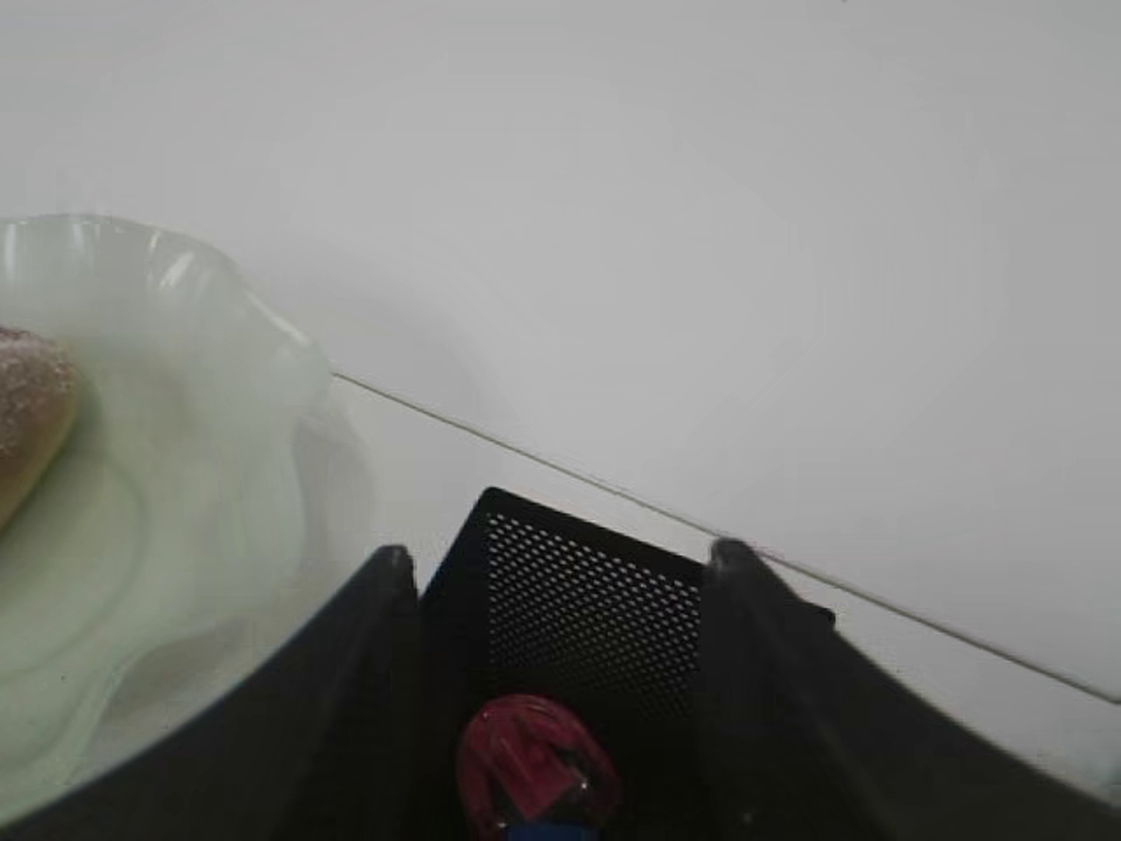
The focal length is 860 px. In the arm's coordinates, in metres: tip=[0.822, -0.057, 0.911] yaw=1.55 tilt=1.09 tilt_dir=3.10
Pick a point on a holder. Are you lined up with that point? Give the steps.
Holder: at (596, 598)
Going straight down, the gripper lands at: (526, 781)
Offset right in the image ≈ 0.013 m
Offset up in the image ≈ 0.021 m
Image right, in the arm's axes = (cos(yaw), sin(yaw)) = (cos(1.55), sin(1.55)) = (0.021, 1.000)
Image up, in the arm's axes = (-sin(yaw), cos(yaw)) = (-1.000, 0.021)
Move = offset right * image right + offset up * image up = 0.013 * (0.021, 1.000) + 0.021 * (-1.000, 0.021) = (-0.021, 0.013) m
Goal = tip + move = (0.822, -0.057) + (-0.021, 0.013) = (0.801, -0.044) m
Length of the move = sqrt((-0.021)^2 + 0.013^2) = 0.025 m
Lined up (within 0.02 m)? 0.025 >= 0.02, so no
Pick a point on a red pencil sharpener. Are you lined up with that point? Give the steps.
Red pencil sharpener: at (535, 768)
Going straight down, the gripper lands at: (526, 781)
Offset right in the image ≈ 0.002 m
Offset up in the image ≈ 0.002 m
Image right, in the arm's axes = (cos(yaw), sin(yaw)) = (cos(1.55), sin(1.55)) = (0.021, 1.000)
Image up, in the arm's axes = (-sin(yaw), cos(yaw)) = (-1.000, 0.021)
Move = offset right * image right + offset up * image up = 0.002 * (0.021, 1.000) + 0.002 * (-1.000, 0.021) = (-0.002, 0.002) m
Goal = tip + move = (0.822, -0.057) + (-0.002, 0.002) = (0.820, -0.055) m
Length of the move = sqrt((-0.002)^2 + 0.002^2) = 0.003 m
Lined up (within 0.02 m)? 0.003 < 0.02, so yes
